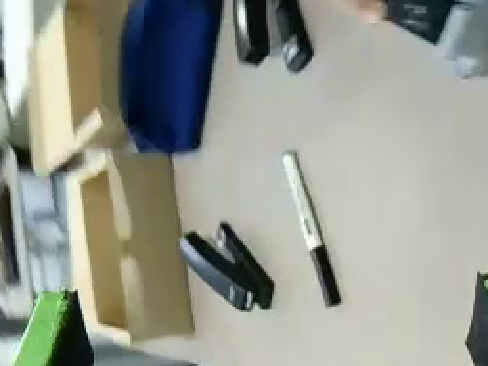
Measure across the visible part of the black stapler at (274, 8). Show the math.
True size ≈ 5.9 cm
Opposite edges: (233, 13), (300, 6)
Size in pixels = √((300 − 233)² + (13 − 6)²) = 67 px
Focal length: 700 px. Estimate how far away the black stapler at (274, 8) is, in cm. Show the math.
Distance from the camera = focal length × true size / size in pixels = 700 × 5.9 / 67 = 61.6 cm
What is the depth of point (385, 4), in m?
0.382
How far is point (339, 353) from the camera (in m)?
0.557
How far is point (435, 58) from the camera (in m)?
0.442
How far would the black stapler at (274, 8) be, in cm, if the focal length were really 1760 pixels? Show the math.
Distance from the camera = focal length × true size / size in pixels = 1760 × 5.9 / 67 = 155.0 cm
